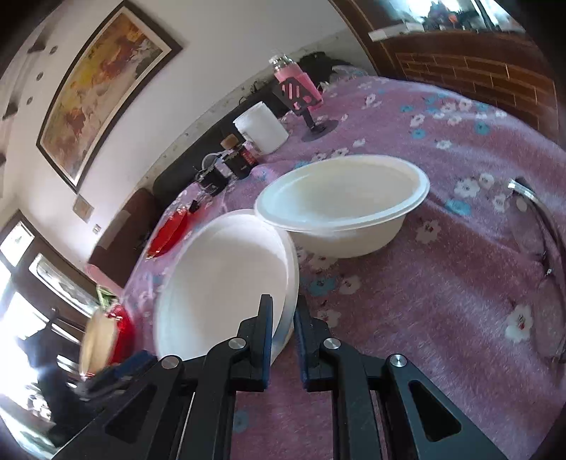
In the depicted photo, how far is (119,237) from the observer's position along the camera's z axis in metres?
1.289

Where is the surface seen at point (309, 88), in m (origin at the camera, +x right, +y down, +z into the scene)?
(0.078, -0.401, 0.451)

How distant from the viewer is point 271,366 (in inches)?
5.89

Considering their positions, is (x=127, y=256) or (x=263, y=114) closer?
(x=263, y=114)

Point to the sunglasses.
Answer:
(541, 219)

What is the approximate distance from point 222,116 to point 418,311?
181.7 cm

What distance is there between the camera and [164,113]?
137.5cm

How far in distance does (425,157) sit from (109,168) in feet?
7.873

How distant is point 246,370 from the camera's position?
7.0 cm

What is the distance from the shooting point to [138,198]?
162.6cm

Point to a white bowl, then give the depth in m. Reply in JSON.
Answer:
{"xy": [226, 283], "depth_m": 0.196}

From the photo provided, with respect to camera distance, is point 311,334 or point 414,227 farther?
point 414,227

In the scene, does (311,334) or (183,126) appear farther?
(183,126)

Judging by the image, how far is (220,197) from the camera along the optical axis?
1.509 ft

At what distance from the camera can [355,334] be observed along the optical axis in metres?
0.131

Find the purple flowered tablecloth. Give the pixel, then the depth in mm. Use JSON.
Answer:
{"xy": [442, 301], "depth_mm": 105}

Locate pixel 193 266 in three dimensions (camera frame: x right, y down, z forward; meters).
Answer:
(-0.083, 0.022, 0.199)

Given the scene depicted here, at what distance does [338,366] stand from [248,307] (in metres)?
0.124

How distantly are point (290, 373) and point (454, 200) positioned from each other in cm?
19.1

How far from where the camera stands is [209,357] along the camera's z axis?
70 mm
